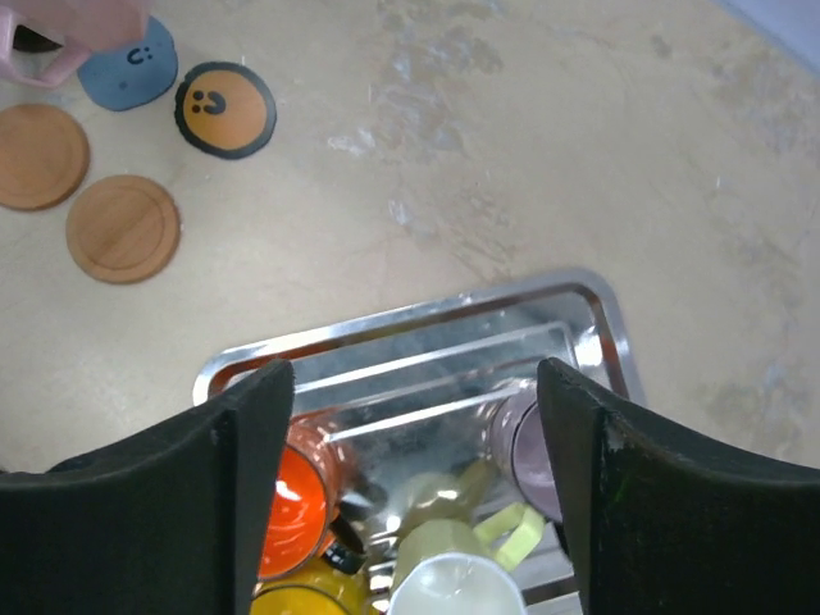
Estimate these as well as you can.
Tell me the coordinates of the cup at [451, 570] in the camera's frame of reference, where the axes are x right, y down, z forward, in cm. (2.0, 15.7, 30.7)
